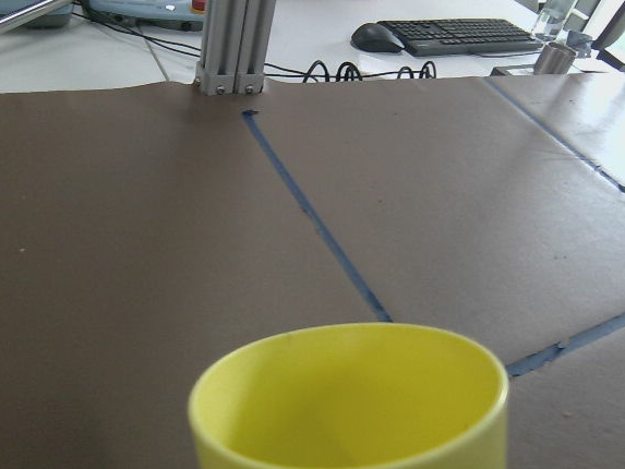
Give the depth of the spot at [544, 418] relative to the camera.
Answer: 12.9in.
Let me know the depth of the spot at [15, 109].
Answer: 17.5in.
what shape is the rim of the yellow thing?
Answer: it's round, though it looks like an oval from this angle.
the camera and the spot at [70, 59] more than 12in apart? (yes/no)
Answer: Yes.
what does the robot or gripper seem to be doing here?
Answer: it's hard to say for sure, but it may be handling or moving up to the yellow cup-like object over the table.
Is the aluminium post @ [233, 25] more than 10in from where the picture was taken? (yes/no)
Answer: Yes.
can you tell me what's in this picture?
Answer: a brown tabletop marked with blue tape has a yellow cup-like object up close, with a metal post, some cables, a keyboard and a mouse on a white surface behind it.
